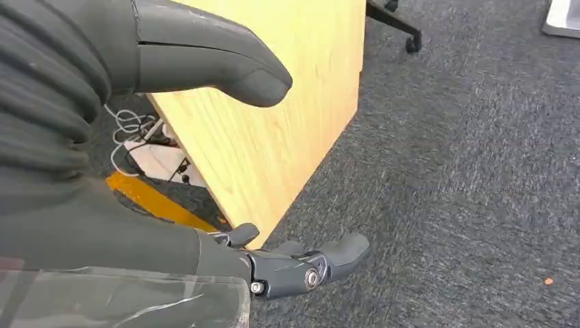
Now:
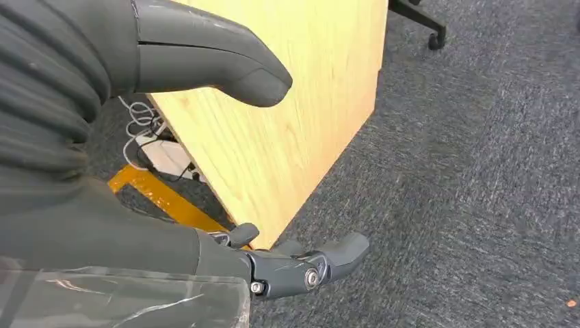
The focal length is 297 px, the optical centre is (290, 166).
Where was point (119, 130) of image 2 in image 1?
[105, 139]
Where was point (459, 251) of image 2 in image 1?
[444, 239]
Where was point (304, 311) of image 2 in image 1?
[298, 305]
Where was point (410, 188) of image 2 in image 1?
[395, 182]
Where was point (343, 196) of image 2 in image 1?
[331, 192]
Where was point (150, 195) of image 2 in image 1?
[139, 200]
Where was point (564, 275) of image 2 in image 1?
[541, 255]
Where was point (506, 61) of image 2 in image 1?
[478, 61]
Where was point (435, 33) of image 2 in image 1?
[411, 38]
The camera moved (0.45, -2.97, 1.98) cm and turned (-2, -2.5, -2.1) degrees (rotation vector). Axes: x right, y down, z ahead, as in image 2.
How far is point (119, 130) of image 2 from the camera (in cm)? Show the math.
Same point in image 1: (105, 139)
Lens distortion: small
Corrected for the turn = (105, 139) rotated by (2, 2.5, 2.1) degrees = (123, 123)
Parallax in y = 123 − 130 = -7 px, too small to triangulate
Depth by eye ≈ 100.9 cm
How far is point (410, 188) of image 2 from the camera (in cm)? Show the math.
Same point in image 1: (395, 182)
Lens distortion: small
Corrected for the turn = (395, 182) rotated by (2, 2.5, 2.1) degrees = (409, 176)
Parallax in y = 176 − 188 = -12 px
Pixels from centre = 176 − 166 = 10 px
Depth = (focal length × move down − pixels from centre × move ahead) ÷ parallax = (297 × (-2.97) − 10 × 1.98) ÷ (-12) = (-882.09 − 19.8) ÷ (-12) = -901.89 ÷ (-12) = 75.2 cm
